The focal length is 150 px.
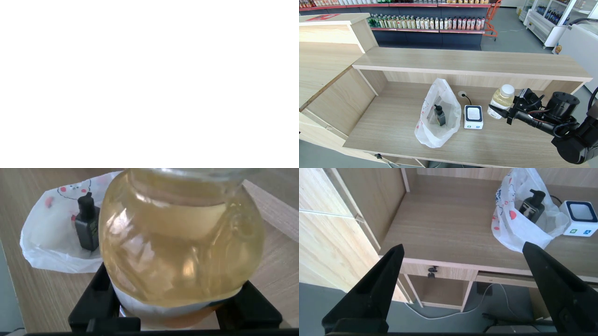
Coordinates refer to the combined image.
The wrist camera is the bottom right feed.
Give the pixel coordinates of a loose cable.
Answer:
(426, 317)

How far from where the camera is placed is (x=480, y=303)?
108.6 centimetres

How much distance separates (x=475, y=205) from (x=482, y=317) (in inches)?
29.74

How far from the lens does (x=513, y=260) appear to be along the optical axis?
18.28 inches

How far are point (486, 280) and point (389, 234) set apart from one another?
0.372m

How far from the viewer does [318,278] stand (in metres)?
0.901

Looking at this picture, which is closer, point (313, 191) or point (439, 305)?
point (313, 191)

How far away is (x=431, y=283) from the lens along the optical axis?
3.436ft

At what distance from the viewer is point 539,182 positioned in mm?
549

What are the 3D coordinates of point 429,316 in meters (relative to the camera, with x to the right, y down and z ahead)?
(-0.121, 0.406, 1.034)

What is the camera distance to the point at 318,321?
101.7cm

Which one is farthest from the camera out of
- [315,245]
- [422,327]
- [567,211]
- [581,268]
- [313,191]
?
[422,327]

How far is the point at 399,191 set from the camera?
594 mm

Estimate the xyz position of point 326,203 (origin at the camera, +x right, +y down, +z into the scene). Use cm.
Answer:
(-29.2, -12.5, 37.2)

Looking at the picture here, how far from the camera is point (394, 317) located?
3.368 feet

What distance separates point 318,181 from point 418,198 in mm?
343

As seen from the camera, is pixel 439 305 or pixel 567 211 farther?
pixel 439 305

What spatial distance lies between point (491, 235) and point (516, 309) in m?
0.771
